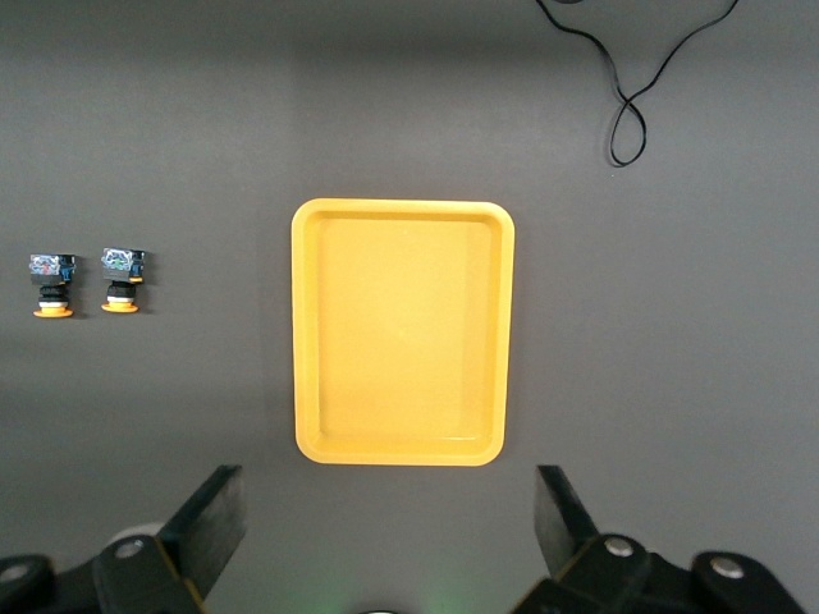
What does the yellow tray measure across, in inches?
Roughly 10.5 inches

